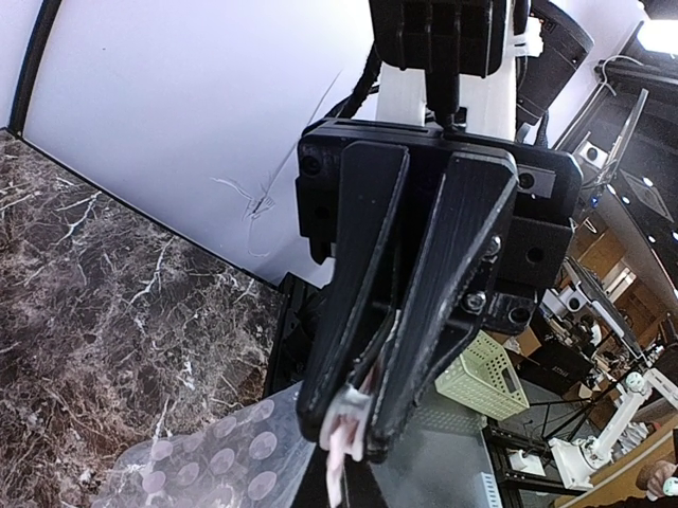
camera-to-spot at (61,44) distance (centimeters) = 50.5
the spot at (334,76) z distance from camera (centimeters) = 56.2
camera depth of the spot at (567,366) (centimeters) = 297.9
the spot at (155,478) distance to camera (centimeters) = 28.6
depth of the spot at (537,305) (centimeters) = 12.3
